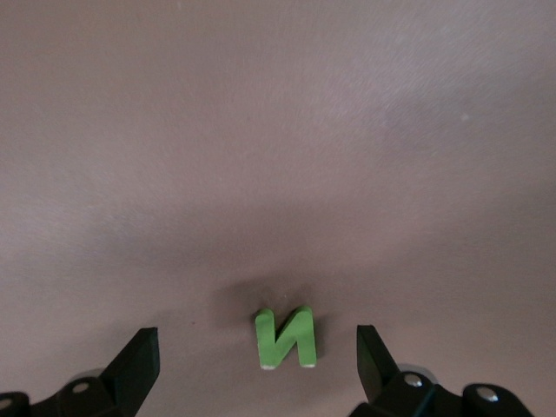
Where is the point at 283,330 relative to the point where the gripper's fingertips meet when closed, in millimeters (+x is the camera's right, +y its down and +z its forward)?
(13, 2, 8)

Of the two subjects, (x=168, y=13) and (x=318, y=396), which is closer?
(x=168, y=13)

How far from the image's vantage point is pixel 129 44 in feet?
0.539

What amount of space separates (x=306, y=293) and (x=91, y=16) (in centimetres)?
17.5

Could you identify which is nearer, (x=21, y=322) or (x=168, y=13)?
(x=168, y=13)

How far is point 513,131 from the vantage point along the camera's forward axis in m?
0.161

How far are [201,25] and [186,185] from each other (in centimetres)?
7.8

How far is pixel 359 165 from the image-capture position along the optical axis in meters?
0.166

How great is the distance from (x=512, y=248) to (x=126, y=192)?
19.9 cm

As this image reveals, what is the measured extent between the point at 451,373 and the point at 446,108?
0.138 metres

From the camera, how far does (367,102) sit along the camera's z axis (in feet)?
0.533

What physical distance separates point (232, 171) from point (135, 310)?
93 mm

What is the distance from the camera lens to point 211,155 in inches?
6.66

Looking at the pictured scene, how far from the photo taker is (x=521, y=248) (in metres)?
0.168

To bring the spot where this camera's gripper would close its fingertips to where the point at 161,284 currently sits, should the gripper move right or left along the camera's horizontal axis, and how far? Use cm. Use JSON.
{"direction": "left", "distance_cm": 5.3}

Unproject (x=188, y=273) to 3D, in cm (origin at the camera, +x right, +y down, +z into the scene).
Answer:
(-4.8, 3.3, 17.8)

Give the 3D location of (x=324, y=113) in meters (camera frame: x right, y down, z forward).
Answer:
(0.022, -0.047, 0.164)

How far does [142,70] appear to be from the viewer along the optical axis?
16.6cm

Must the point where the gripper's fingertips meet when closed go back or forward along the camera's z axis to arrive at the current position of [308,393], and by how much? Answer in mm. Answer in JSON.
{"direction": "forward", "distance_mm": 19}

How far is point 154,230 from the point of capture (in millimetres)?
176

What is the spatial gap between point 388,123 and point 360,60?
3.3 centimetres

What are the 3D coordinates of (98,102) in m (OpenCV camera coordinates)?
(-0.092, -0.055, 0.169)

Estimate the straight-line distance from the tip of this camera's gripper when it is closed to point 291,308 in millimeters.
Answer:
23

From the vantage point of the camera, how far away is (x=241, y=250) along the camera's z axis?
6.88 inches
